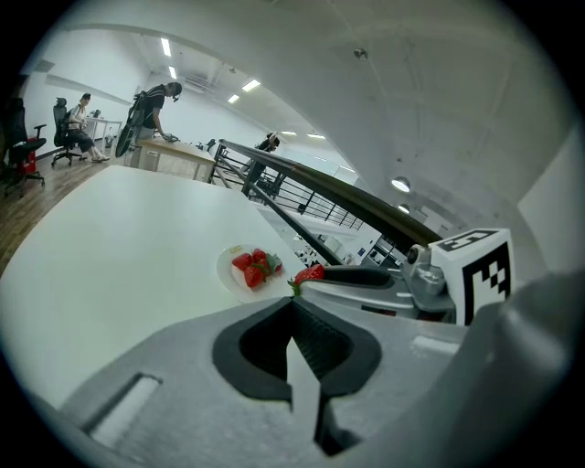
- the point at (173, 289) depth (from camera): 15 centimeters.
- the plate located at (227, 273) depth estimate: 21 centimeters.
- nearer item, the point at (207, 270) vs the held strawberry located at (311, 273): The held strawberry located at (311, 273).
